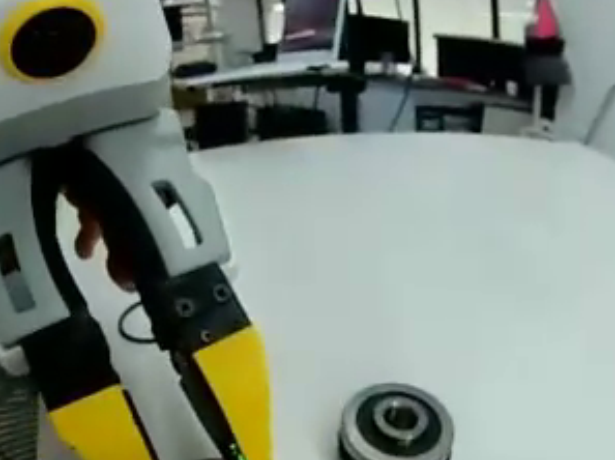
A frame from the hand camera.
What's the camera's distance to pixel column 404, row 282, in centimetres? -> 26.7 cm
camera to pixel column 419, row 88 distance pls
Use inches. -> 81.7 in
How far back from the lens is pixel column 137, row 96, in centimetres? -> 12.8 cm
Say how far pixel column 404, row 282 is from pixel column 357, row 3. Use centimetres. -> 493.6 cm
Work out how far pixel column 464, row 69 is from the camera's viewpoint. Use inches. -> 127.1 in
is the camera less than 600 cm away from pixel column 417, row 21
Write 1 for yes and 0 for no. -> 1
